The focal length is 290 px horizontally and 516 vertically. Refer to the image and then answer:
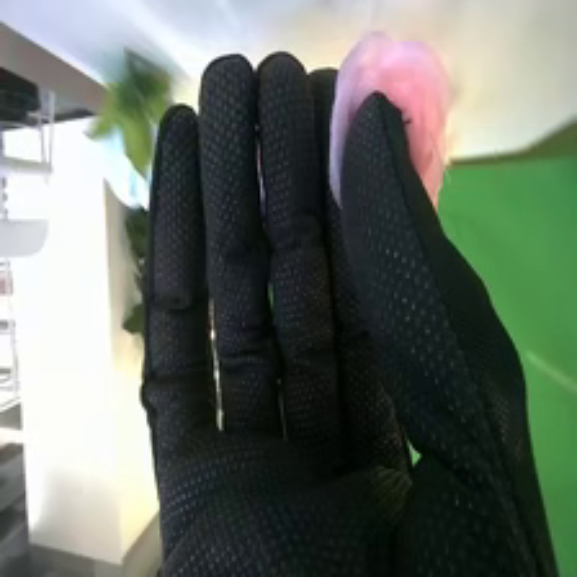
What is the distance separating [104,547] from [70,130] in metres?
2.100

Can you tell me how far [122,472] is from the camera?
2.615m

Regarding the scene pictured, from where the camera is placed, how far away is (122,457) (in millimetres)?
2615

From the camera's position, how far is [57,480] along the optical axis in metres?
2.656

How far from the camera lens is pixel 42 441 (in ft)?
8.733

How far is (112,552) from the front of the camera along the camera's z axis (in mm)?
2603

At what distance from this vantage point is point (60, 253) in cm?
254.0

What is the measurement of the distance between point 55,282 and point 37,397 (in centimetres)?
64.8

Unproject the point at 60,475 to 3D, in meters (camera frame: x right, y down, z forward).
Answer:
(-2.121, 0.976, 2.650)

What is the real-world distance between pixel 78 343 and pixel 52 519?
0.993 metres

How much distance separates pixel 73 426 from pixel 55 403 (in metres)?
0.211

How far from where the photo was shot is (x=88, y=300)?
8.326 ft

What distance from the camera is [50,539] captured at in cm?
269.5

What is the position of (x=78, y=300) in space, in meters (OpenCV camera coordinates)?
(-1.876, 0.067, 2.545)

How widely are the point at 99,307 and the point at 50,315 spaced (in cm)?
47.9

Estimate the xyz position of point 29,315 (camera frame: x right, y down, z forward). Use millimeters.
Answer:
(-2367, 148, 2610)

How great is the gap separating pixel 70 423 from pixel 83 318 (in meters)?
0.568

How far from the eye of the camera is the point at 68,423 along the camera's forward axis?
2.612 meters
